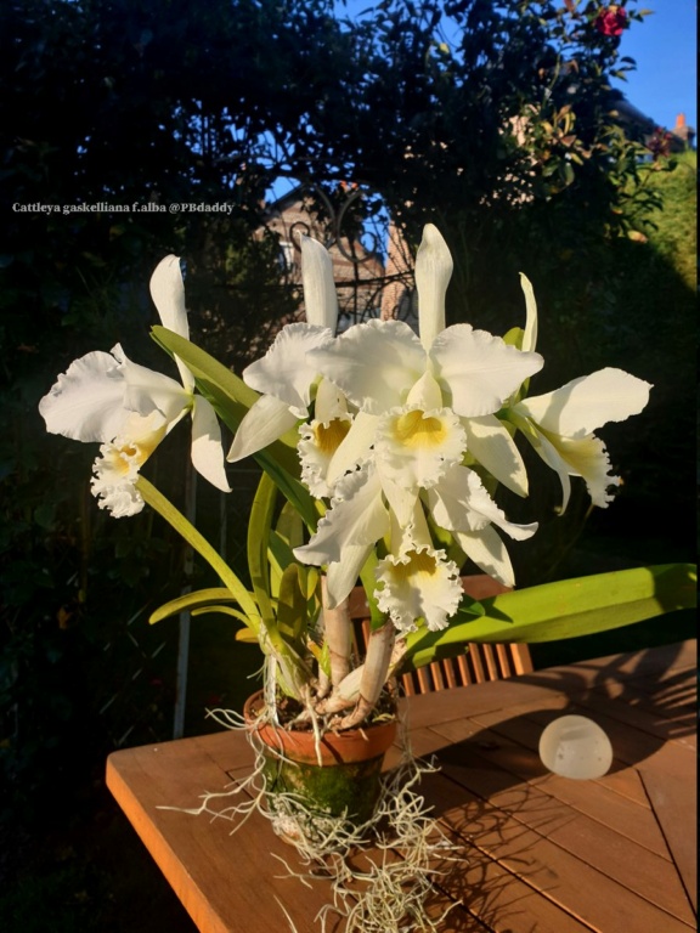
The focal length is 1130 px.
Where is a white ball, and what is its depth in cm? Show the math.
Location: (575, 748)
Edge pixels: (542, 735), (611, 761)
Apparent size = sqrt((611 - 542)^2 + (761 - 735)^2) = 74 px
Physical size: about 8.1 cm
Depth = focal length * physical size / apparent size = 1130 * 8.1 / 74 = 123.7 cm
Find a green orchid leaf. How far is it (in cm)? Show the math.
Location: (564, 610)
Edge pixels: (408, 646), (695, 578)
Apparent size = sqrt((695 - 408)^2 + (646 - 578)^2) = 295 px
Physical size: about 26.2 cm
Depth = focal length * physical size / apparent size = 1130 * 26.2 / 295 = 100.4 cm
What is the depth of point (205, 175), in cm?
163.7
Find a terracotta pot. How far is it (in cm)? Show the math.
Location: (316, 780)
Edge pixels: (264, 764), (379, 779)
Apparent size = sqrt((379 - 264)^2 + (779 - 764)^2) = 116 px
Physical size: about 10.4 cm
Depth = focal length * physical size / apparent size = 1130 * 10.4 / 116 = 101.3 cm
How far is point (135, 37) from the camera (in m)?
1.45
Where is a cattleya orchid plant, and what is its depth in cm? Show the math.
Location: (366, 482)
Edge pixels: (50, 395), (687, 570)
Apparent size = sqrt((687 - 50)^2 + (570 - 395)^2) = 661 px
Physical size: about 50.1 cm
Depth = focal length * physical size / apparent size = 1130 * 50.1 / 661 = 85.6 cm
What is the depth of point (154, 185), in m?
1.57
